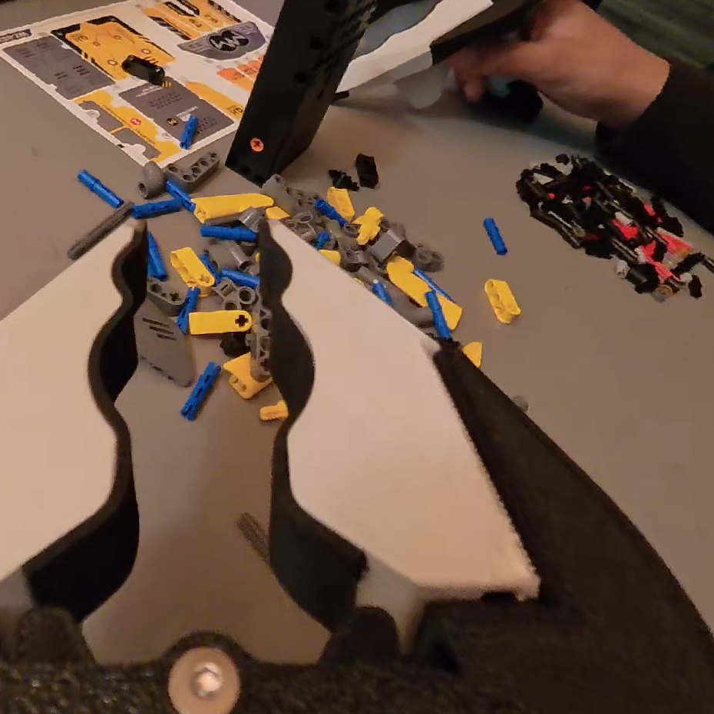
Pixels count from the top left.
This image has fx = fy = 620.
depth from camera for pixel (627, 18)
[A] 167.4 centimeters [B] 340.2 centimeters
B
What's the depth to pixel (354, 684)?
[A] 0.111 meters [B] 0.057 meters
B
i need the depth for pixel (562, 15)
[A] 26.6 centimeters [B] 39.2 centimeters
B
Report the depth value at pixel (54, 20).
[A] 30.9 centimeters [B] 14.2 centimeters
A
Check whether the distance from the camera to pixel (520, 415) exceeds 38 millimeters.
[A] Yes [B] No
A
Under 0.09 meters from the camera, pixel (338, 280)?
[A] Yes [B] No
B
